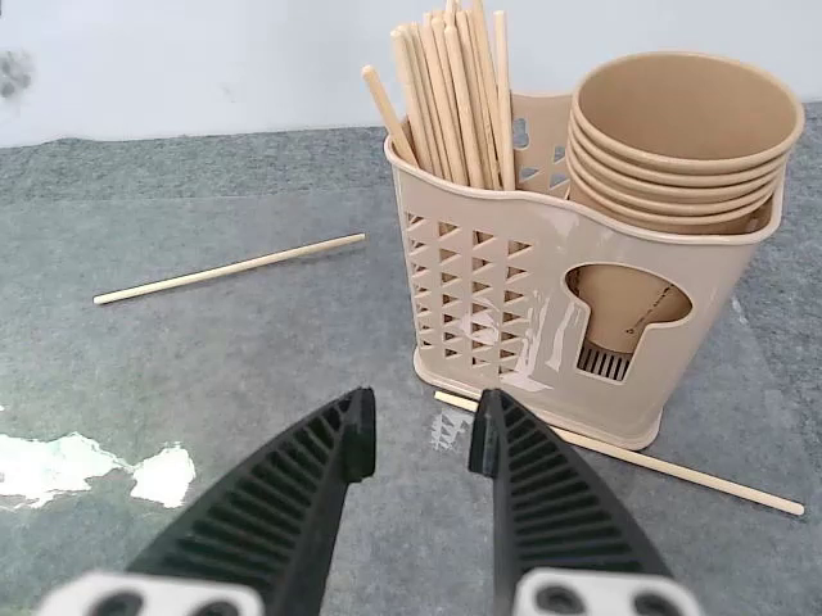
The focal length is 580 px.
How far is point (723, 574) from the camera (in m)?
0.270
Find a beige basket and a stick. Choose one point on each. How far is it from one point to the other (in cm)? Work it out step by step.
Beige basket: pixel (501, 321), depth ~ 27.4 cm
Stick: pixel (235, 268), depth ~ 41.0 cm
Gap in the image plane ~ 17.3 cm
Depth gap = 41.0 - 27.4 = 13.6 cm
Distance = sqrt(gap in the image plane**2 + depth gap**2) = sqrt(17.3**2 + 13.6**2) = 22.0 cm
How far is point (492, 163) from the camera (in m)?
0.272
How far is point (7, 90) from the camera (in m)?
0.486
